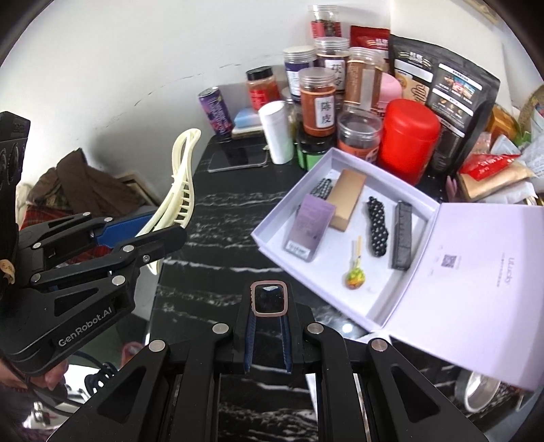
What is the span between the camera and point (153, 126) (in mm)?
543

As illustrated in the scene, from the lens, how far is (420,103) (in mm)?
256

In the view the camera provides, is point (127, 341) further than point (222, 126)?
Yes

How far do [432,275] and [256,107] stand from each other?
0.468 m

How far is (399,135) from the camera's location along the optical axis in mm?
254

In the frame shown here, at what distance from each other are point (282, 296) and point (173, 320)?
0.306 meters

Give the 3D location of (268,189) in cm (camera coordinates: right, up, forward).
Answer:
(0.2, 8.3, 40.6)

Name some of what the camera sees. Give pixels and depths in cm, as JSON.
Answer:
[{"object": "marble tabletop", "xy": [231, 211], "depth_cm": 40.2}, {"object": "open white box", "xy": [343, 160], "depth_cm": 35.0}, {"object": "pink bar", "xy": [269, 299], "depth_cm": 10.2}]

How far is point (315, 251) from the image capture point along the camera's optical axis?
0.300 m

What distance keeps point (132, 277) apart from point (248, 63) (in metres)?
0.499

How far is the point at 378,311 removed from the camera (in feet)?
0.843

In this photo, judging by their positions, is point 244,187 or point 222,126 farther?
point 222,126

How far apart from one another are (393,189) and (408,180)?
0.150ft

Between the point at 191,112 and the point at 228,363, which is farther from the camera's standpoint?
the point at 191,112

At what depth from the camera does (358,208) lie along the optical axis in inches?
13.36

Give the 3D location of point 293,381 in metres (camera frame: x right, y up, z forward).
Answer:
(0.037, -0.212, 0.240)

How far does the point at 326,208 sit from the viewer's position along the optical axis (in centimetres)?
29.1

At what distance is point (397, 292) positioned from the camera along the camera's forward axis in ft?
0.798
